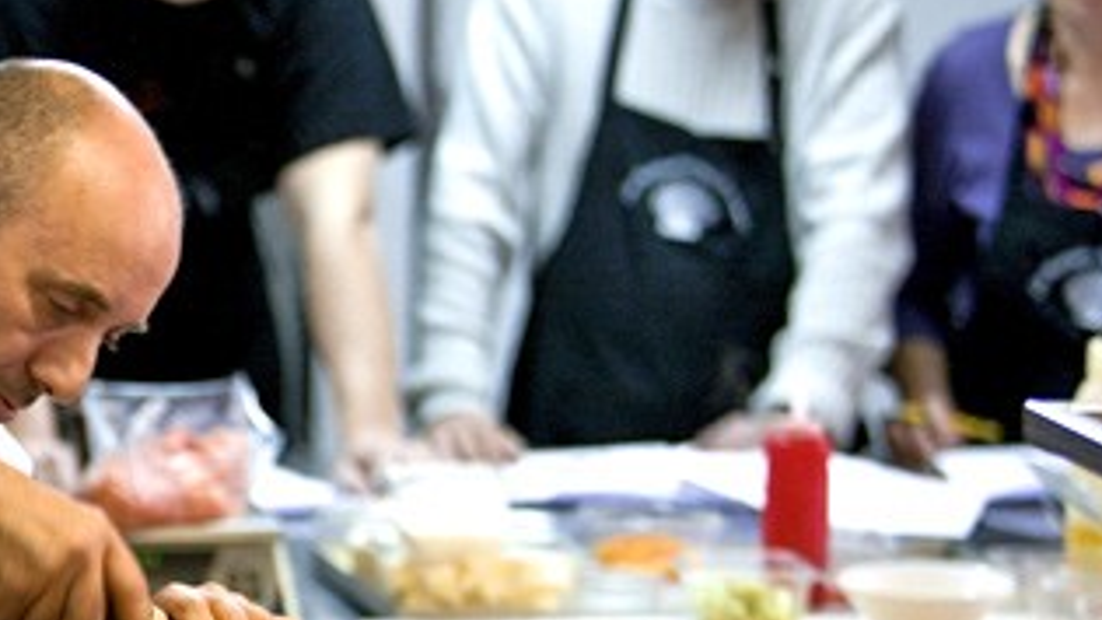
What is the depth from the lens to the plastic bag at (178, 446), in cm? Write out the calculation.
Edge pixels: (86, 447), (279, 447)
Physical size across the view ≈ 23.4 cm
Size in pixels = 279 - 86 = 193 px
Focal length ≈ 3420 px
Distance from the camera = focal length × physical size / size in pixels = 3420 × 23.4 / 193 = 414.7 cm
